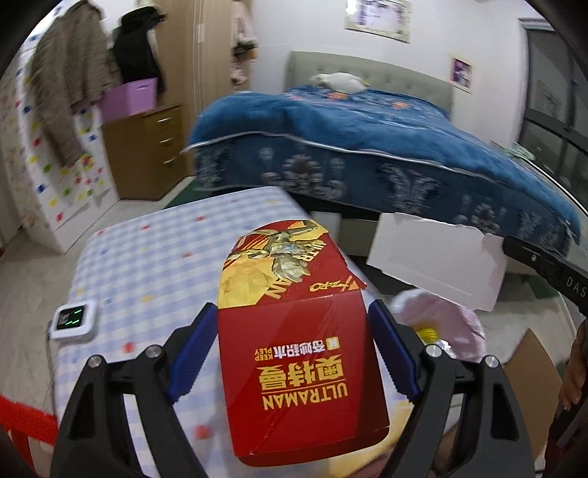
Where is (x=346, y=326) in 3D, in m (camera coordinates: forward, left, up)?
(0.107, -0.026, -0.039)

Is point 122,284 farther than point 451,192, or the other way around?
point 451,192

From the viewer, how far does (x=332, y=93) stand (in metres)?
1.615

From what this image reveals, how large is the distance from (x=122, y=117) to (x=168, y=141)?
372 millimetres

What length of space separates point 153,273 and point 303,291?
0.258 metres

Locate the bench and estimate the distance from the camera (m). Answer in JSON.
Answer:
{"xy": [154, 250], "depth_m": 0.314}

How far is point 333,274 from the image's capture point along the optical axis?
13.1cm

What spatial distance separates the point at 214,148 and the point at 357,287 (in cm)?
57.0

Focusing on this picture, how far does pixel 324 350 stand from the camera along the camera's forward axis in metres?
0.100

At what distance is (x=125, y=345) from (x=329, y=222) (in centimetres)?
58.8

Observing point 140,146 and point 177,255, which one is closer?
point 177,255

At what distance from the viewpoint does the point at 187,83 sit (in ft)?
3.525

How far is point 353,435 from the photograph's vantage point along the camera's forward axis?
75 mm

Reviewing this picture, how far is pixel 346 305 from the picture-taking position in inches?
4.47

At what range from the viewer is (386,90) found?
1.753 metres

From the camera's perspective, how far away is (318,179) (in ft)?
1.871

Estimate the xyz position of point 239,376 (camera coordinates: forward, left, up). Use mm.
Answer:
(92, 25, -60)

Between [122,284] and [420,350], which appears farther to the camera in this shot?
[122,284]
